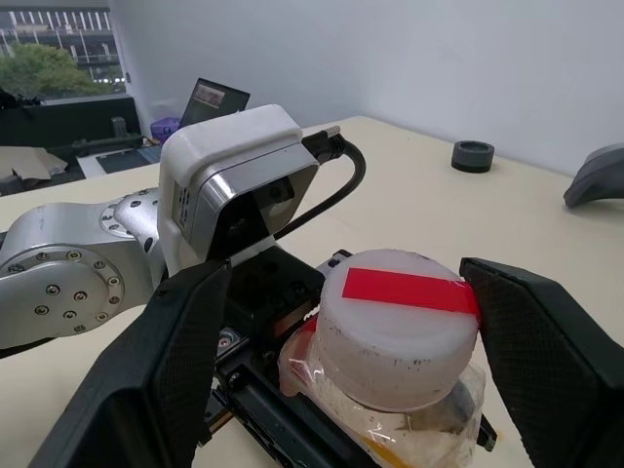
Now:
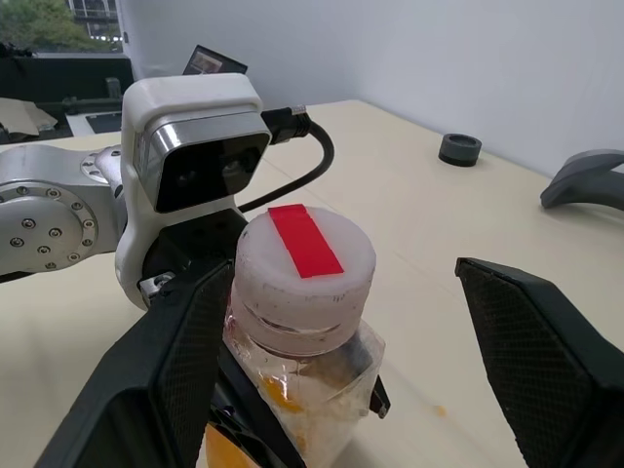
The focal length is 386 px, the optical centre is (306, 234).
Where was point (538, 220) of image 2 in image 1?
[564, 221]
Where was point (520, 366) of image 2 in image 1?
on the gripper
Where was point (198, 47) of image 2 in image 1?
[200, 80]
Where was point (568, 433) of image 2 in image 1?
on the gripper
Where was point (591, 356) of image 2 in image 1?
on the gripper
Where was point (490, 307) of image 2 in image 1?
on the gripper
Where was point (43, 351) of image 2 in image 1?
hidden
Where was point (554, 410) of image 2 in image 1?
on the gripper
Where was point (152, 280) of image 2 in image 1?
hidden
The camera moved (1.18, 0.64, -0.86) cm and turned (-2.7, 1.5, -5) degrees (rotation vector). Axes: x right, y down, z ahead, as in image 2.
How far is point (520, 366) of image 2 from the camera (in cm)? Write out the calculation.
Same point in image 1: it moves with the camera, so can't triangulate
Depth ≈ 7.4 cm
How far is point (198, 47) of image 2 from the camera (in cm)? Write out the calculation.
Same point in image 1: (200, 80)
Lens distortion: small
Without the rotation = (200, 80) rotated by (2.7, -1.5, 5) degrees = (202, 48)
Parallax in x = 202 − 198 = 4 px, too small to triangulate
Depth ≈ 84.6 cm
